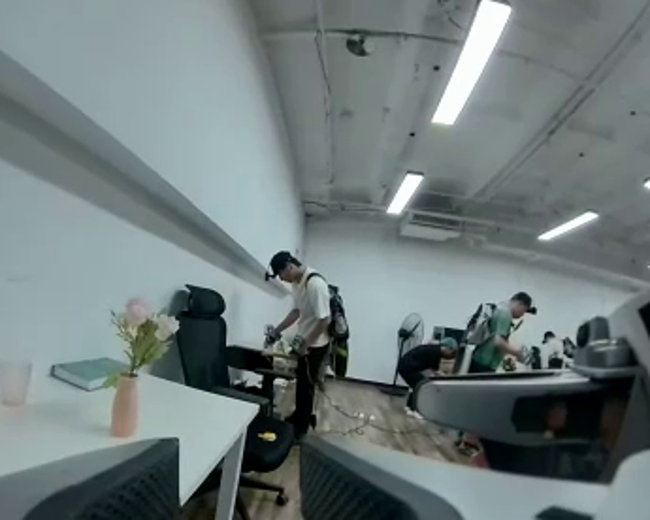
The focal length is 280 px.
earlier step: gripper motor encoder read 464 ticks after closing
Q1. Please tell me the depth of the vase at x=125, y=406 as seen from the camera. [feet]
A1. 1.4 feet

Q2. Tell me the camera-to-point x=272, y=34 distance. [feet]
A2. 6.2 feet

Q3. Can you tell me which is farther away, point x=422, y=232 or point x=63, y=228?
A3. point x=422, y=232

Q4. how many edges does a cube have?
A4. a cube has 12 edges.

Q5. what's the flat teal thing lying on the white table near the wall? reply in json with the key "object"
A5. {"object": "book"}

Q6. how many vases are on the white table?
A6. just one

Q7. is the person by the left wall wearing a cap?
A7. yes, a dark one

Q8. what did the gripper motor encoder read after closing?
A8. 464 ticks

